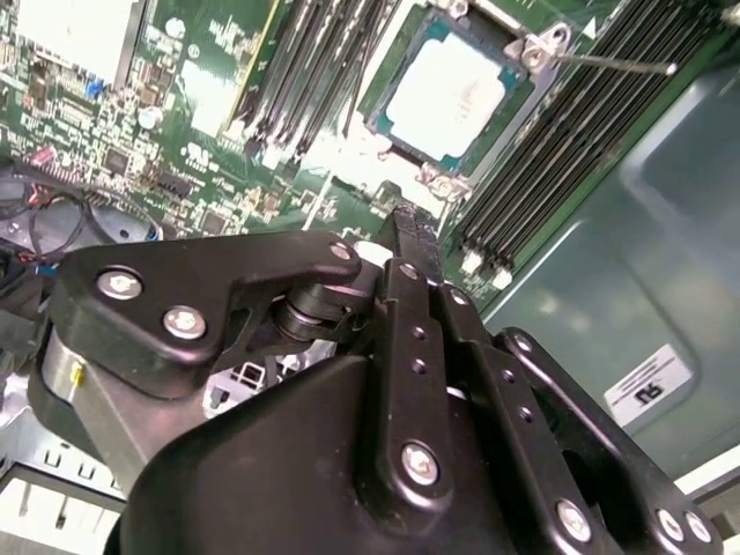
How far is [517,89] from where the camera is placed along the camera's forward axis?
0.684ft

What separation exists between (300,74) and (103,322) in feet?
0.57

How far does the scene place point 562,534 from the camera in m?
0.06

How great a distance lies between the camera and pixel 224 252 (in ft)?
0.30

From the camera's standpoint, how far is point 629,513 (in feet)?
0.27

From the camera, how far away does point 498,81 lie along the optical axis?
7.94 inches

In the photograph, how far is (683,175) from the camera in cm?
18.7

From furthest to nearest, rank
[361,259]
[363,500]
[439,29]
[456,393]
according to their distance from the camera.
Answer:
[439,29] > [361,259] > [456,393] > [363,500]

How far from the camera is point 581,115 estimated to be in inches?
8.33

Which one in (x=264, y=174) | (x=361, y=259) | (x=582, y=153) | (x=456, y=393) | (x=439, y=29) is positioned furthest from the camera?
(x=264, y=174)

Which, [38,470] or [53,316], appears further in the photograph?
[38,470]

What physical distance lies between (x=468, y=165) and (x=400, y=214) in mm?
85

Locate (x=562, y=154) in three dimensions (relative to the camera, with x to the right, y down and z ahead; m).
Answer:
(0.095, -0.059, 0.222)

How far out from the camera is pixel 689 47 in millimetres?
193

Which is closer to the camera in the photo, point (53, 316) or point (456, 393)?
point (53, 316)

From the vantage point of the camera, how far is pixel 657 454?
13.5cm

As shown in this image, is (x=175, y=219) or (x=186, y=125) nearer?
(x=186, y=125)

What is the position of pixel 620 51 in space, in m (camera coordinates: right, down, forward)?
(0.109, -0.097, 0.196)

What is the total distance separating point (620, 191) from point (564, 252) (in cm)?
3.9

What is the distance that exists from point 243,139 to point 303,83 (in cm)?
3.8

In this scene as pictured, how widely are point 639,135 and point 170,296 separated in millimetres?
227

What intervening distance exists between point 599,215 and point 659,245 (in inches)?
1.81

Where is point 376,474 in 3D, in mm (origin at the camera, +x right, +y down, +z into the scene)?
(1, 26, 60)
